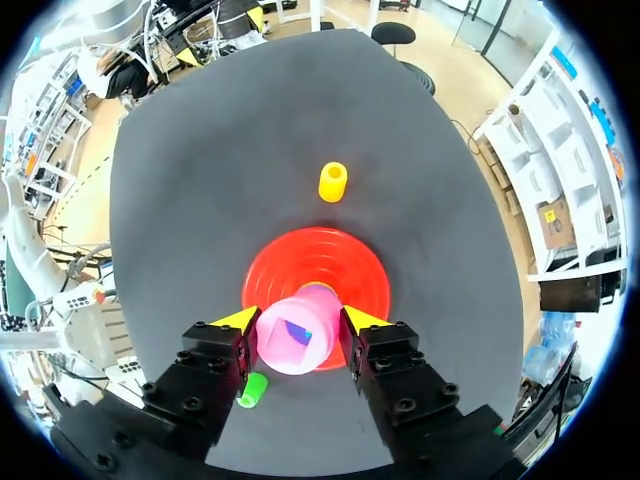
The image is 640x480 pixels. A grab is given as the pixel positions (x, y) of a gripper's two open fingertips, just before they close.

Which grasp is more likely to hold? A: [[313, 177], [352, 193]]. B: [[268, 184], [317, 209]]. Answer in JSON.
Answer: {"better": "A", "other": "misses"}

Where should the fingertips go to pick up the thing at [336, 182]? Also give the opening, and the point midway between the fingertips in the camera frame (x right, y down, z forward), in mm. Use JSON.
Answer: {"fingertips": [[311, 182], [353, 188]], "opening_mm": 49, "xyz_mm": [29, -56, 240]}

